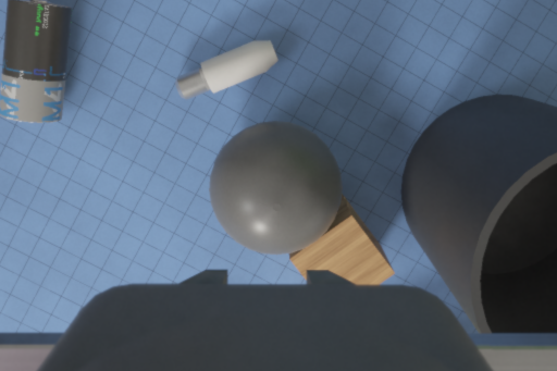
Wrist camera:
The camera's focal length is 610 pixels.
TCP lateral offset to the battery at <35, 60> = left 9.6 centimeters
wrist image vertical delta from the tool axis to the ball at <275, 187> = up 1.1 centimeters
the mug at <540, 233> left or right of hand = right
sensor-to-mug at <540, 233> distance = 29.2 centimeters
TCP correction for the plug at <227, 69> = left 1.7 centimeters and up 5.4 centimeters
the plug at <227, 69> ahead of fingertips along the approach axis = 10.3 centimeters
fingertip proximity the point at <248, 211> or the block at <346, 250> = the point at <248, 211>
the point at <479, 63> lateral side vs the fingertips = right
